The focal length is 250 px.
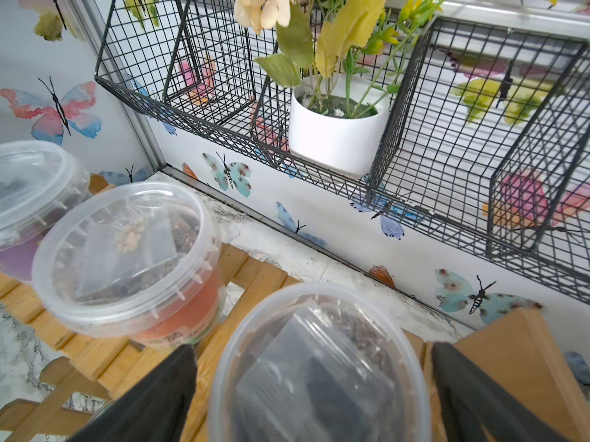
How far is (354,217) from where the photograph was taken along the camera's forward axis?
44.6 centimetres

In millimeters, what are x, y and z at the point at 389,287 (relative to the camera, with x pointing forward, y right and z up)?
(473, 184, -120)

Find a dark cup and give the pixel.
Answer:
(320, 367)

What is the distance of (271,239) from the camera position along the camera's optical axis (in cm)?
54.5

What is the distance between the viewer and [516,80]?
0.754 feet

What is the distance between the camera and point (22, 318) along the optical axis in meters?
0.161

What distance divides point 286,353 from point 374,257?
418mm

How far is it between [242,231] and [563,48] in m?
0.518

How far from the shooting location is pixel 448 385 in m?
0.086

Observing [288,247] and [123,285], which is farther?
[288,247]

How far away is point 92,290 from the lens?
0.099 meters

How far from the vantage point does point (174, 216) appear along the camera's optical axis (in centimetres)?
12.0

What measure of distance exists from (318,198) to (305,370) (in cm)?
40.0

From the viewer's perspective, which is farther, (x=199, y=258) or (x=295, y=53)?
(x=295, y=53)

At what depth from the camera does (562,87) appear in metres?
0.199

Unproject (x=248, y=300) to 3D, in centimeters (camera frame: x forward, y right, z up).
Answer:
(16.4, -3.0, -4.8)

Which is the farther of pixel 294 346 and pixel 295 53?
pixel 295 53

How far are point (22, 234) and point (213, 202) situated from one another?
1.611 feet
